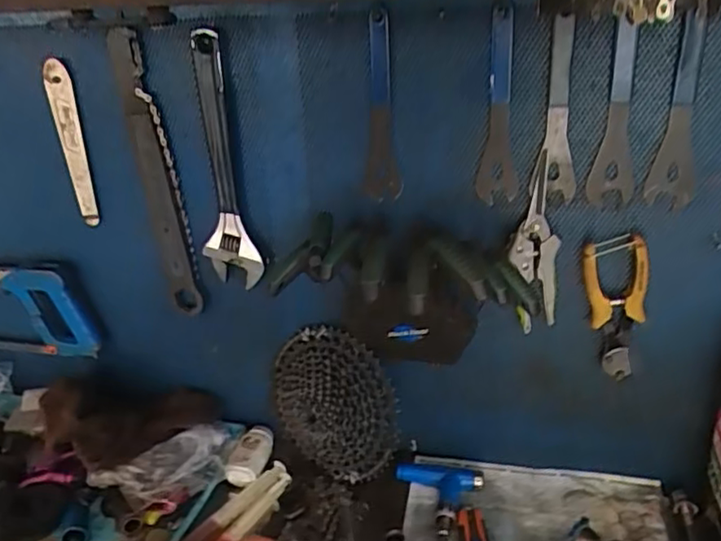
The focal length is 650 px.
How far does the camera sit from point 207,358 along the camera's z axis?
880mm

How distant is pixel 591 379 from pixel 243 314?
0.425m

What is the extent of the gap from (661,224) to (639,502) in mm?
341

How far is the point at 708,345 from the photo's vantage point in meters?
0.684

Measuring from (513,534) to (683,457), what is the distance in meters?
0.217

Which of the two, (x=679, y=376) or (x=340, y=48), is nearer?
(x=340, y=48)

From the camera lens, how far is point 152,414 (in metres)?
0.861

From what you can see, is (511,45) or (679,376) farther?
(679,376)

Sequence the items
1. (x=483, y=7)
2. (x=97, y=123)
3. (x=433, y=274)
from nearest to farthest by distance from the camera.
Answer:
(x=483, y=7) → (x=433, y=274) → (x=97, y=123)

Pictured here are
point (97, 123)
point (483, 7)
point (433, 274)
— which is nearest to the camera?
point (483, 7)

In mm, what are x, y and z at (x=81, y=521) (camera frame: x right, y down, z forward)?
(-335, 300, 779)

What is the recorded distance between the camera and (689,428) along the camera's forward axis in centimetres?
73.2

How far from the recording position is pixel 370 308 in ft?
2.375

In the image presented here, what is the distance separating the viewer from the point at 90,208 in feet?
2.654

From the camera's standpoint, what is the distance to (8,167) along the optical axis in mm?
801

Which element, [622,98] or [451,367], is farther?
[451,367]

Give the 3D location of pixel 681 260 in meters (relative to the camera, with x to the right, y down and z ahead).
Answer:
(0.320, -0.010, 0.648)

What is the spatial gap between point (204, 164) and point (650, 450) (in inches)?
24.30

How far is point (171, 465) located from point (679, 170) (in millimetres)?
674

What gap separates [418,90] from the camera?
0.704 metres

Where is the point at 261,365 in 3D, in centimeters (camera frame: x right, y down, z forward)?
(-13.1, 12.6, 86.5)

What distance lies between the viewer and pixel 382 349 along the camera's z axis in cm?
76.7

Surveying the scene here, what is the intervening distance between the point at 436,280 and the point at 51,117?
48.1cm
